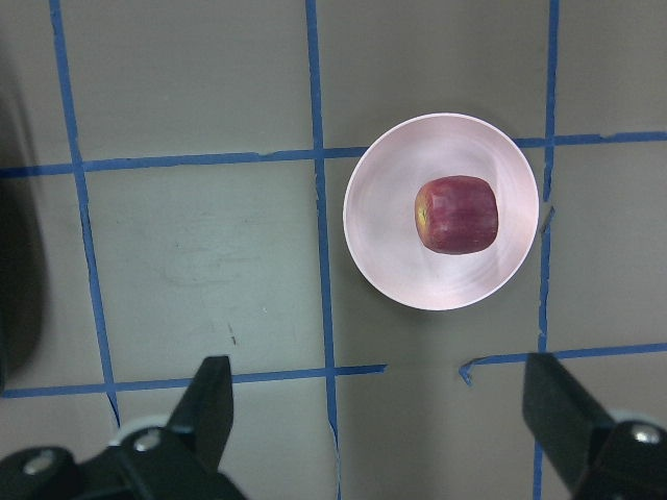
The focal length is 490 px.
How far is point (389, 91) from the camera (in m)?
0.482
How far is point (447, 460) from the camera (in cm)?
56.4
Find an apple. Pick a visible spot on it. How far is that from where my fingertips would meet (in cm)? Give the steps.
Where the fingertips would meet: at (377, 366), depth ≈ 15.9 cm
Apple: at (458, 215), depth ≈ 42.9 cm
Forward = object depth - fingertip depth = 42.9 - 15.9 = 27.0 cm
Right of the fingertips ≈ 9.1 cm
Down from the fingertips ≈ -6.8 cm
Distance = √(forward² + right² + down²) = √(27.0² + 9.1² + (-6.8)²) = 29.3 cm
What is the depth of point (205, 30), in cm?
46.1
